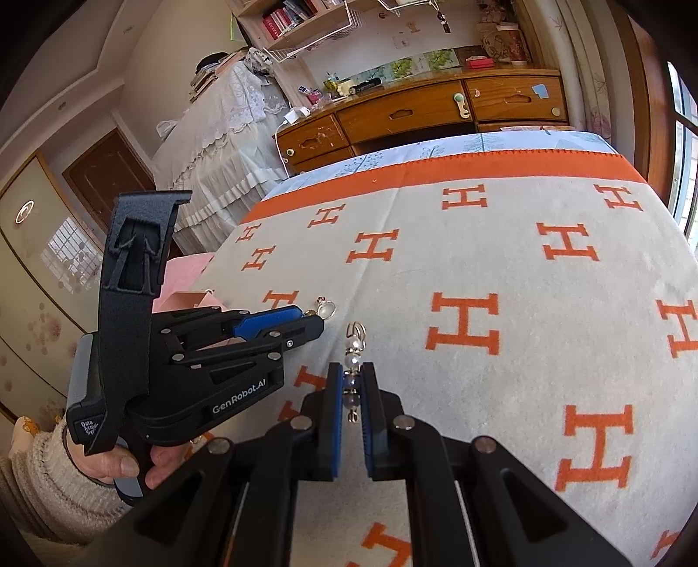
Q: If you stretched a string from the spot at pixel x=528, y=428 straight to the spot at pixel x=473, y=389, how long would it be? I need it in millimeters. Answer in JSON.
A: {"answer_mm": 39}
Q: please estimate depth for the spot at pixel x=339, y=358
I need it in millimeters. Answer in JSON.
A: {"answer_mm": 180}
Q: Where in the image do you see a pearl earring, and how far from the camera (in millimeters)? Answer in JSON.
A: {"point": [354, 349], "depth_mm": 132}
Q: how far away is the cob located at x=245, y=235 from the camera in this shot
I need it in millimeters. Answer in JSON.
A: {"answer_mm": null}
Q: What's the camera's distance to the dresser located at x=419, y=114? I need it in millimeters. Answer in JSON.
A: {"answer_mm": 725}
